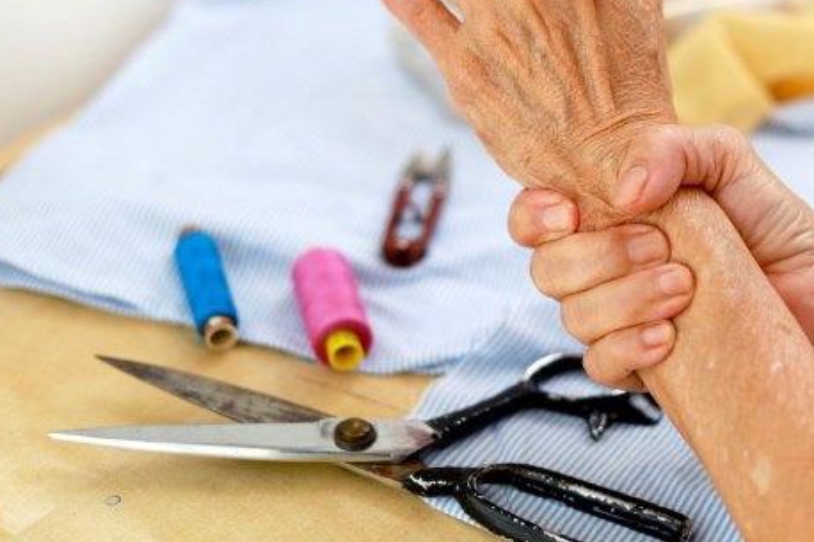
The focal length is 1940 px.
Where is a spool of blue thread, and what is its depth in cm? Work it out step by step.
Location: (207, 288)
Opposite edges: (189, 228), (224, 349)
Size in pixels = sqrt((224 - 189)^2 + (349 - 228)^2) = 126 px
Actual size: about 5.7 cm
Depth = focal length * actual size / size in pixels = 1940 * 5.7 / 126 = 87.8 cm
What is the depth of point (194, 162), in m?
0.976
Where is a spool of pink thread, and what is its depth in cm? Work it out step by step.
Location: (331, 308)
Opposite edges: (313, 249), (351, 368)
Size in pixels = sqrt((351 - 313)^2 + (368 - 249)^2) = 125 px
Actual size: about 5.6 cm
Depth = focal length * actual size / size in pixels = 1940 * 5.6 / 125 = 86.9 cm
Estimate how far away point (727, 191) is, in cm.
82.8
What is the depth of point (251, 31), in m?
1.081
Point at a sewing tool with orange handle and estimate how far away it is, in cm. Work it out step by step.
Location: (416, 208)
Opposite edges: (397, 265), (445, 150)
Size in pixels = sqrt((445 - 397)^2 + (265 - 150)^2) = 125 px
Actual size: about 6.2 cm
Depth = focal length * actual size / size in pixels = 1940 * 6.2 / 125 = 96.2 cm
